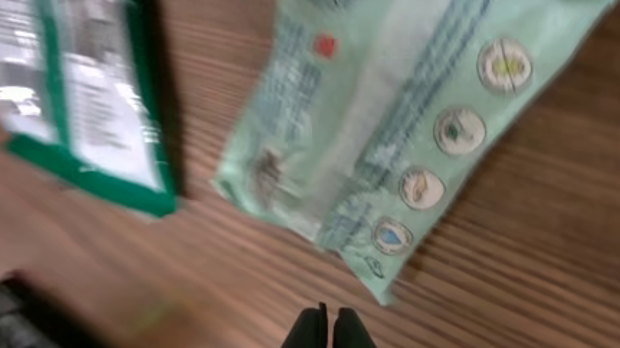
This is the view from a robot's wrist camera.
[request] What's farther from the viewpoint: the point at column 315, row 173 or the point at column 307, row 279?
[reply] The point at column 307, row 279 is more distant.
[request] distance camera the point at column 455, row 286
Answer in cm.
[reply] Around 16.2 cm.
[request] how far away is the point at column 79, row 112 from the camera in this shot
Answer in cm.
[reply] 23.8 cm from the camera.
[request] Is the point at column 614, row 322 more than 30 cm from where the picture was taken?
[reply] No.
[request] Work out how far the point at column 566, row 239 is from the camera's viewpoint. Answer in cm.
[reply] It's about 13.3 cm away.
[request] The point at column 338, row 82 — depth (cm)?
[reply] Its depth is about 12.5 cm.
